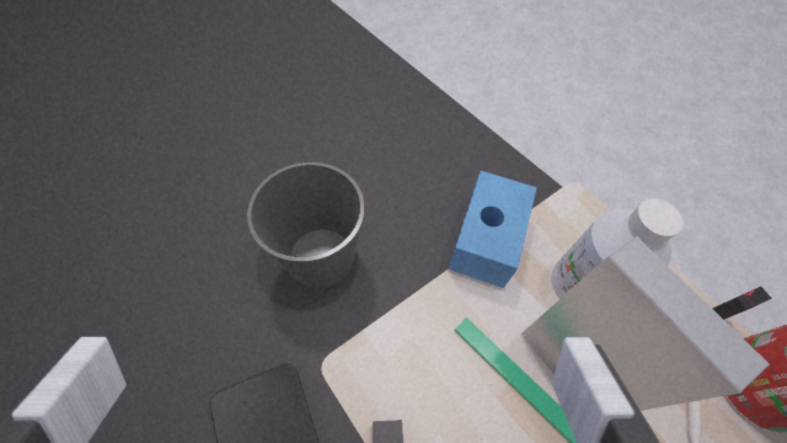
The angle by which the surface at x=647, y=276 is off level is 0°.
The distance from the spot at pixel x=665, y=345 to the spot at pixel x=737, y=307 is 6.8 inches.
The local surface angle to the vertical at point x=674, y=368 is 0°.
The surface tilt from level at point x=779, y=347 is 90°.
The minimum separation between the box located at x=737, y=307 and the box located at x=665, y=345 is 4.6 inches.
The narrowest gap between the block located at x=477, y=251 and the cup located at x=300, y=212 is 3.3 inches.
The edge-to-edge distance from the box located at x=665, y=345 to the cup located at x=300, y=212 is 6.1 inches.
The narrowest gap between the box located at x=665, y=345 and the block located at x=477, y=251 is 1.6 inches.
